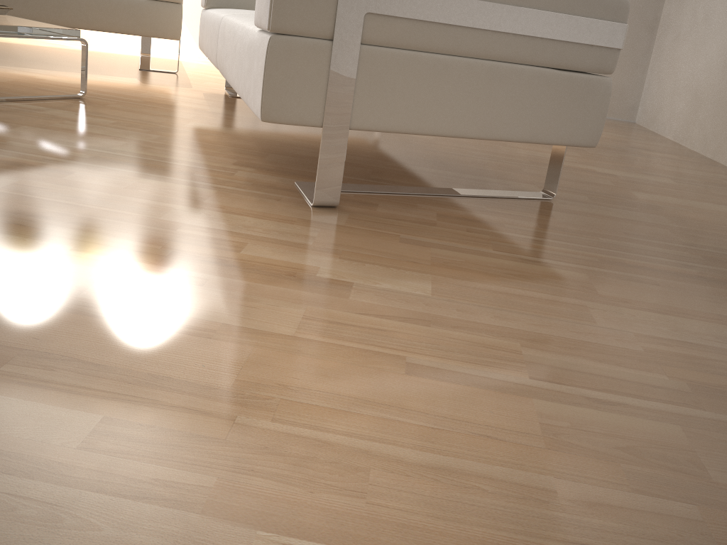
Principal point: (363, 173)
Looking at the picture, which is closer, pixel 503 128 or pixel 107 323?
pixel 107 323

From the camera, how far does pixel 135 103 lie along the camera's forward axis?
7.77 feet

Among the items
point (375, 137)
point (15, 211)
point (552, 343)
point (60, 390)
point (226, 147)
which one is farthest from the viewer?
point (375, 137)

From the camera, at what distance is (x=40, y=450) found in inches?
22.9

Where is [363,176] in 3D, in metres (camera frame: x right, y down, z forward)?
(0.00, 0.01, 1.76)

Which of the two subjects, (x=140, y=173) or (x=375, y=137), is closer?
(x=140, y=173)

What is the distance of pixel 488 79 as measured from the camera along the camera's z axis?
146cm

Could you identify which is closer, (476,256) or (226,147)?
(476,256)

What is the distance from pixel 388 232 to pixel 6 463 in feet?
2.81

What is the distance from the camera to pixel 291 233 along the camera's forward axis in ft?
4.04

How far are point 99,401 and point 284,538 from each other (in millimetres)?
263

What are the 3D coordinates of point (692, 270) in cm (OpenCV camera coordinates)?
(72, 21, 135)

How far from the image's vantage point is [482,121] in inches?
58.5

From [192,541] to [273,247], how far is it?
0.66 metres

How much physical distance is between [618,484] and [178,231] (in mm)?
825

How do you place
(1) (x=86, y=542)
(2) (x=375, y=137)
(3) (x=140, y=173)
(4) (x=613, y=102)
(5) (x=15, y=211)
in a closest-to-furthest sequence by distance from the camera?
(1) (x=86, y=542), (5) (x=15, y=211), (3) (x=140, y=173), (2) (x=375, y=137), (4) (x=613, y=102)

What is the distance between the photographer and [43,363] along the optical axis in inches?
28.0

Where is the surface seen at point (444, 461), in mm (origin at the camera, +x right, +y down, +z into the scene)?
(83, 299, 643)

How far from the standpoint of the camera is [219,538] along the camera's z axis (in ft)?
1.69

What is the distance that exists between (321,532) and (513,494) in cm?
20

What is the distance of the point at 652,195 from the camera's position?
203cm

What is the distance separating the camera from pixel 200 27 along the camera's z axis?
2.79 meters

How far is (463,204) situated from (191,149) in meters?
0.79
